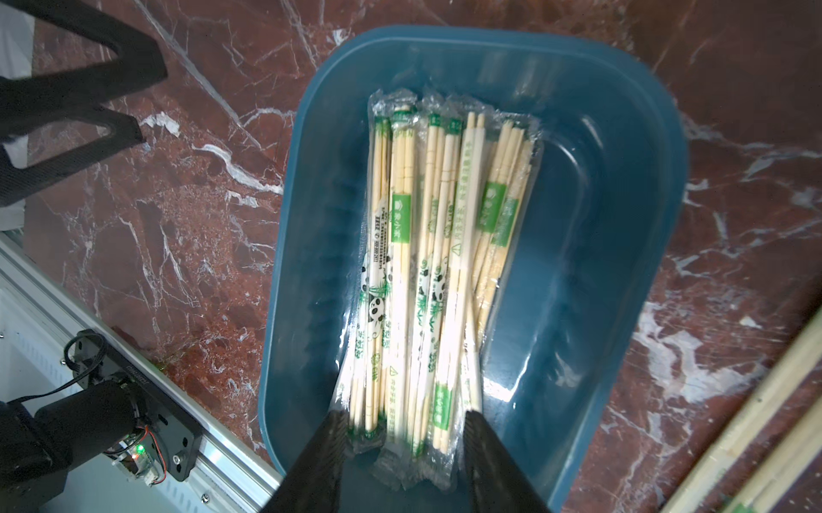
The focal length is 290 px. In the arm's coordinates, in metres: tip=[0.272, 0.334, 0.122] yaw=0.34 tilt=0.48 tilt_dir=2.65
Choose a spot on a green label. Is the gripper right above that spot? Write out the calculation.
Green label: pixel (495, 189)
Going straight down, the gripper lands at: (451, 330)
Offset right in the image ≈ 0.022 m
Offset up in the image ≈ 0.079 m
Image right, in the arm's axes = (cos(yaw), sin(yaw)) = (cos(0.34), sin(0.34)) = (0.943, 0.333)
Image up, in the arm's axes = (-sin(yaw), cos(yaw)) = (-0.333, 0.943)
Move = offset right · image right + offset up · image up = 0.022 · (0.943, 0.333) + 0.079 · (-0.333, 0.943) = (-0.006, 0.082) m
Target = tip + move = (0.272, 0.334) + (-0.006, 0.082) = (0.266, 0.416) m
Length of the move = √((-0.006)² + 0.082²) = 0.082 m
Lined up (within 0.02 m)? 0.082 ≥ 0.02, so no
